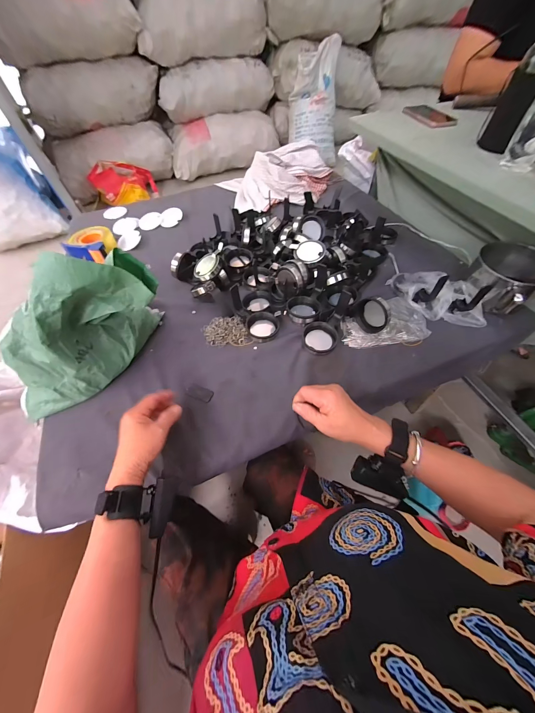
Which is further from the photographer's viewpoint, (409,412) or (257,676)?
(409,412)

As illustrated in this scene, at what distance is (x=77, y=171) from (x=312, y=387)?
2.426 meters

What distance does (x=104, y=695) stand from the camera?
0.731ft

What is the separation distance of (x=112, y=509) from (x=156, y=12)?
101.92 inches

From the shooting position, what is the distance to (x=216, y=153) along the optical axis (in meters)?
1.948

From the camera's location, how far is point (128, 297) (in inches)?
16.66

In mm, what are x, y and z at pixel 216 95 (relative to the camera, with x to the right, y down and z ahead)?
(-359, -1826, 1786)

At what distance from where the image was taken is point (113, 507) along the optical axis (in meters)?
0.299

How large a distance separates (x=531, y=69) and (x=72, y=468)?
1.091 metres

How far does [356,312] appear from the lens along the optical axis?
0.533 meters

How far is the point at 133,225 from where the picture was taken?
2.714 feet

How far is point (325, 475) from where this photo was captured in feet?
2.730

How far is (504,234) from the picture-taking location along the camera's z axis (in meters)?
0.555

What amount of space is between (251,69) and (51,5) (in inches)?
43.82

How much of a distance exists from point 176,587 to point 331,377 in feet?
1.354

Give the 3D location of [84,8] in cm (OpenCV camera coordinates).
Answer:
(-98.9, -188.5, 138.2)

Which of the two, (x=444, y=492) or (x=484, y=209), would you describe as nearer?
(x=444, y=492)

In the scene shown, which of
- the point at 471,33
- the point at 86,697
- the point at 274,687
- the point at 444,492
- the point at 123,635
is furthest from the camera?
the point at 471,33

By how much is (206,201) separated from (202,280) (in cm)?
46.3

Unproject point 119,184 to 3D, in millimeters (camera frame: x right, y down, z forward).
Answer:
(-1046, -1220, 1808)

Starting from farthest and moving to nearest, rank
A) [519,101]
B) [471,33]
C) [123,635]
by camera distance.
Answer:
[471,33] → [519,101] → [123,635]

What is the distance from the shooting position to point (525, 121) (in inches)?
18.10

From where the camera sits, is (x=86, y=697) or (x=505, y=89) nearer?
(x=86, y=697)
